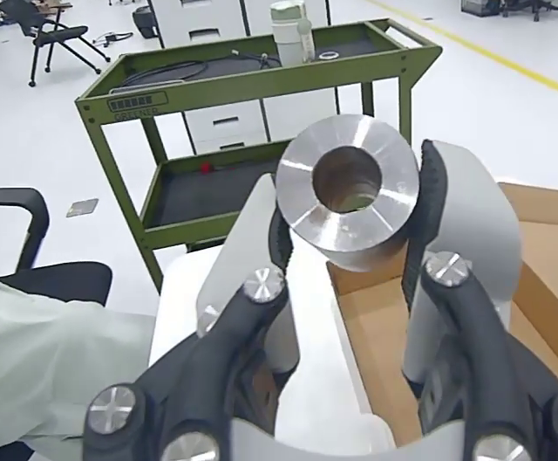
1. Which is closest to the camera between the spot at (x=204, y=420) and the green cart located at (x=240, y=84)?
spot at (x=204, y=420)
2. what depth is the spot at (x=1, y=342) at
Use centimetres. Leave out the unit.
58.2
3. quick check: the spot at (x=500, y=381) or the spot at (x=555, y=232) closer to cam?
spot at (x=500, y=381)
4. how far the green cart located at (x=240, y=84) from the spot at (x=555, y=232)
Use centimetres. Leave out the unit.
62.1
